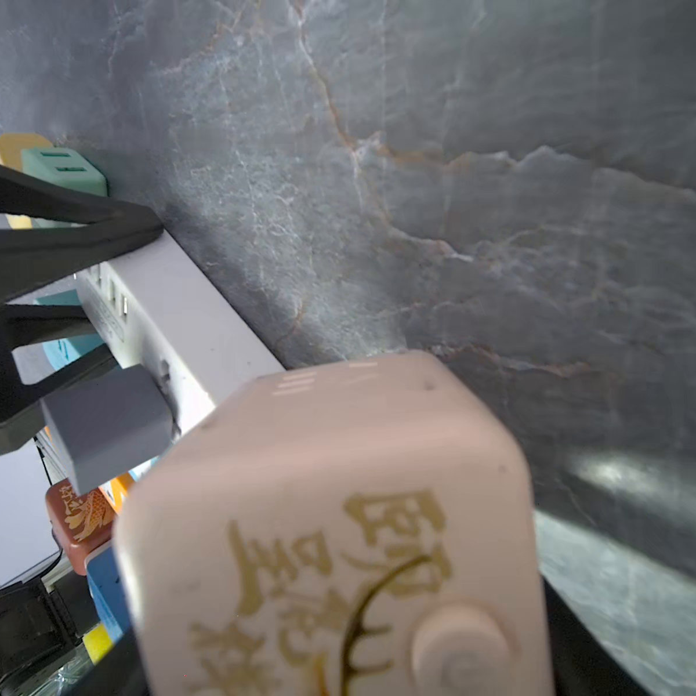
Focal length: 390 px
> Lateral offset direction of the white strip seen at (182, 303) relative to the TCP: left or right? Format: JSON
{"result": "left"}
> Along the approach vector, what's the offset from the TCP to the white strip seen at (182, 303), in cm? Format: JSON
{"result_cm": 7.6}
